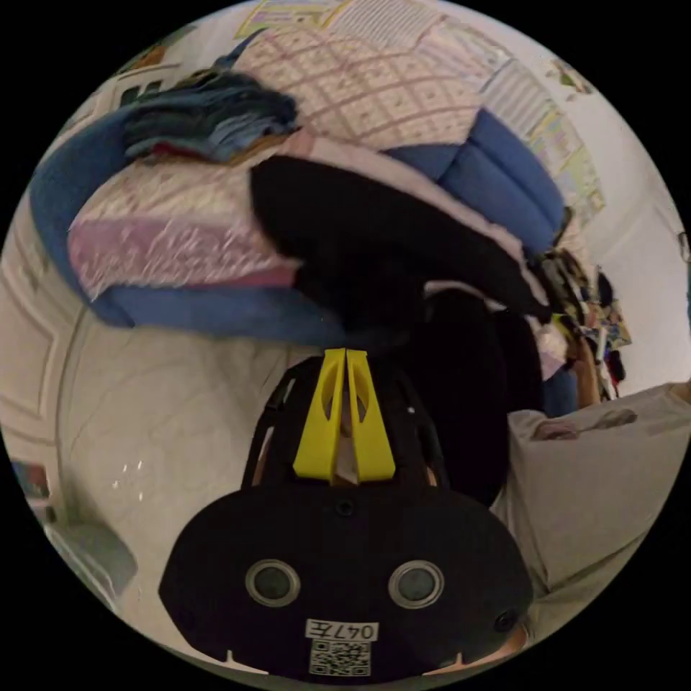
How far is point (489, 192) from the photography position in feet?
3.500

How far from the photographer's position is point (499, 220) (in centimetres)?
125.3

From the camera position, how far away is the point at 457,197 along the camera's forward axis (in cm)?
116.6

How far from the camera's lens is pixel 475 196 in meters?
1.119
